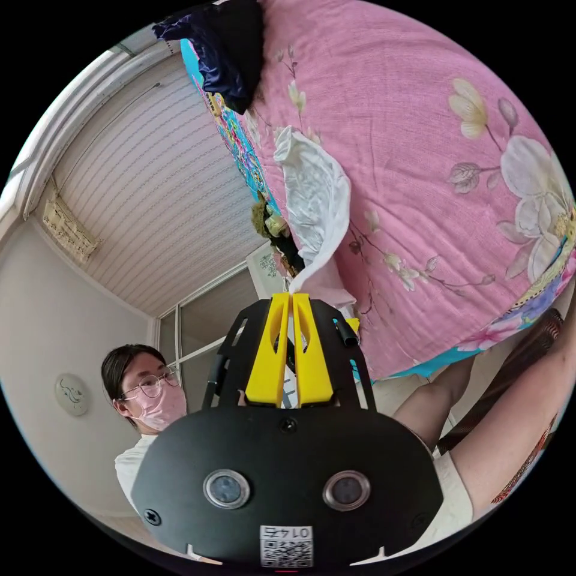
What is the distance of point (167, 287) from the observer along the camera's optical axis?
2323 millimetres

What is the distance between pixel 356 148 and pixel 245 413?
260 millimetres

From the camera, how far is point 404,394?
116.4cm

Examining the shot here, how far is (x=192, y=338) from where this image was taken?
7.371 feet

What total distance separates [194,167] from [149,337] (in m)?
2.818

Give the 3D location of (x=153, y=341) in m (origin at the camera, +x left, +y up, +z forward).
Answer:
(2.442, -0.856, 2.388)

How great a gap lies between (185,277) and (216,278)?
50.2 centimetres

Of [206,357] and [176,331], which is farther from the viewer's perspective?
[176,331]

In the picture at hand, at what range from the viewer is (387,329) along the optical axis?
34.7cm

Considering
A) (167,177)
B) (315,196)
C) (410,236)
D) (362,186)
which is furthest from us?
(167,177)

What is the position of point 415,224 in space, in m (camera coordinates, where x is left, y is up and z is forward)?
(-0.144, 0.079, 0.148)

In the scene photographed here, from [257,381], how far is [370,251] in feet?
0.937

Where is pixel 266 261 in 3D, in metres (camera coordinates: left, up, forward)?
(0.291, 0.441, 2.215)

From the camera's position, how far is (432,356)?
9.20 inches

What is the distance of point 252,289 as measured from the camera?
2.274 metres

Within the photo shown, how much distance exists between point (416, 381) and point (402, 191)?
1.775 metres

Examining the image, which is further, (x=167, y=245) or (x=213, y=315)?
(x=213, y=315)

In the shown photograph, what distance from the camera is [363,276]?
34.4 centimetres

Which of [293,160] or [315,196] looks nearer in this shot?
[293,160]

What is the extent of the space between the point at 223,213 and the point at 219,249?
54.5cm

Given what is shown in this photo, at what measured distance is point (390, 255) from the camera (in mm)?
224

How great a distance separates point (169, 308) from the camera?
263.9 cm

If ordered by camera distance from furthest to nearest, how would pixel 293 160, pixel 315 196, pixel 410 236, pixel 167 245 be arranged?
pixel 167 245, pixel 315 196, pixel 293 160, pixel 410 236
